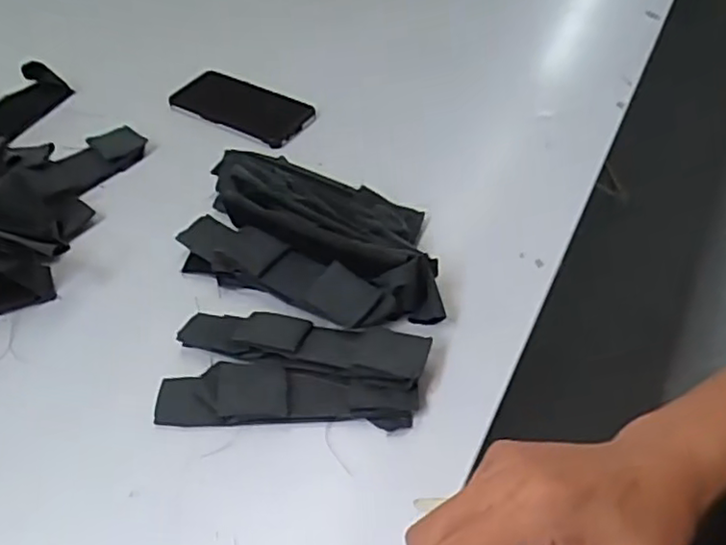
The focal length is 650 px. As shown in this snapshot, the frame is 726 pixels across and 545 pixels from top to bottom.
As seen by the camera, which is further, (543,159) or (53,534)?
(543,159)

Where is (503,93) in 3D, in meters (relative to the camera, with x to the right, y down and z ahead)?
(0.293, -0.375, 1.474)

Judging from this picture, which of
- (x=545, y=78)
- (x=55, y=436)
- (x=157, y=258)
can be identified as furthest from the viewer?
(x=545, y=78)

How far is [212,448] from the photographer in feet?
1.515

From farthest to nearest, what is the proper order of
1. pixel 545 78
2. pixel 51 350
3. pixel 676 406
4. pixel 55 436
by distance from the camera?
pixel 545 78 > pixel 51 350 > pixel 55 436 > pixel 676 406

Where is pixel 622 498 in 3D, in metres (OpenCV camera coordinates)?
(0.093, 0.082, 0.237)

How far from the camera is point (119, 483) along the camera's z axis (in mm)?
445

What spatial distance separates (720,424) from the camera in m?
0.274

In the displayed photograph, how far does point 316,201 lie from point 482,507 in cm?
36.0

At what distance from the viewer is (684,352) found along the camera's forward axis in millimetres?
1579

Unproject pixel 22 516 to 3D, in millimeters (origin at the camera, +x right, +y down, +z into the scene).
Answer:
(-241, 172, 427)

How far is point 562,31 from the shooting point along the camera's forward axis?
141.1cm

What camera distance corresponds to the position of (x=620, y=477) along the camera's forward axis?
244mm

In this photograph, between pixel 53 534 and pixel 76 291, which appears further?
pixel 76 291

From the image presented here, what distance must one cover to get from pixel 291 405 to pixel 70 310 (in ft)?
0.786

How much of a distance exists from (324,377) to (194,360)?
0.368ft

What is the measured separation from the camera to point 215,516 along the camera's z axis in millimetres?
422

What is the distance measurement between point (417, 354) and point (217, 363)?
0.158 metres

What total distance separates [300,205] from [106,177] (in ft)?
0.904

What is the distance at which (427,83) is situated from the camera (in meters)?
1.419

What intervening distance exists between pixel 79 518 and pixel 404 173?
4.042 ft

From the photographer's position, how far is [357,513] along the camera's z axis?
425 mm

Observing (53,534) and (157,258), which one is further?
(157,258)
